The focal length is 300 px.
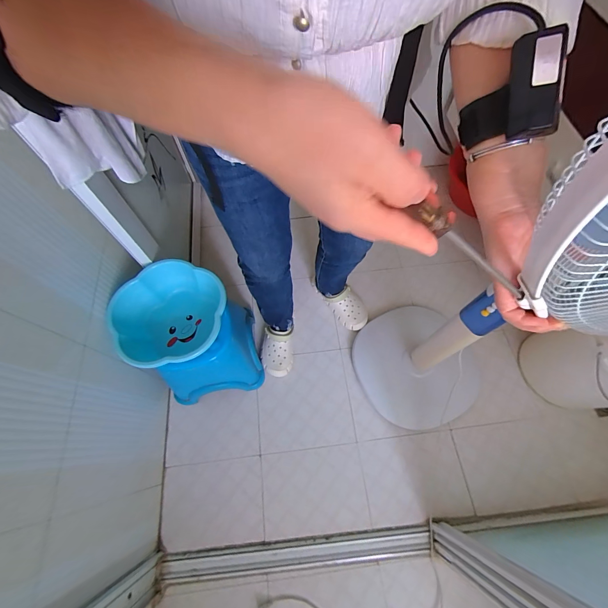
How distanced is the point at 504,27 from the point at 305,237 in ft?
3.078

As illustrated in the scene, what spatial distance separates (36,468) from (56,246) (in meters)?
0.391

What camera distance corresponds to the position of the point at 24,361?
0.481 metres

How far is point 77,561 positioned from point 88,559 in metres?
0.035

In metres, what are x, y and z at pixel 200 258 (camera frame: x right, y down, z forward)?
(-0.406, -0.180, 1.170)

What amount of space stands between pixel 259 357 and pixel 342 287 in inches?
14.41

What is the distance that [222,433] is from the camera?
920 mm

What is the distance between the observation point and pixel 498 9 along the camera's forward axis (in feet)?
0.774

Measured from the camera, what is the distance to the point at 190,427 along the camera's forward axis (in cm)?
93.3

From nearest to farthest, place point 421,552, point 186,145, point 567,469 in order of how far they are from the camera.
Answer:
point 186,145
point 421,552
point 567,469

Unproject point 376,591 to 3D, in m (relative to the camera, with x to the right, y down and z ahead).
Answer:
(0.188, 0.745, 0.771)

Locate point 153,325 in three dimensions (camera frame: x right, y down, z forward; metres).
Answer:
(-0.380, 0.055, 0.749)

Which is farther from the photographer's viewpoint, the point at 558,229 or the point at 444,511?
the point at 444,511

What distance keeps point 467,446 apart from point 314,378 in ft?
1.671

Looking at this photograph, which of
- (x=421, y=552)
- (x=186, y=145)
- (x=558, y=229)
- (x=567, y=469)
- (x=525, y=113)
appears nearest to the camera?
(x=558, y=229)

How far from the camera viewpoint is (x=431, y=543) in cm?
80.3

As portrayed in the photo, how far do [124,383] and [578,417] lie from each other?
137.2 cm

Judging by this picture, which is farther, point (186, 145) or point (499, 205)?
point (186, 145)

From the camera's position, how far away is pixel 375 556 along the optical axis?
2.629 ft

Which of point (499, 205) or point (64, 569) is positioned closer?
point (499, 205)

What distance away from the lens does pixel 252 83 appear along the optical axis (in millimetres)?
121

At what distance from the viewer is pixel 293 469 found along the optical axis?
0.895 metres

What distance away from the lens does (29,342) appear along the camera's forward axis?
0.480 meters
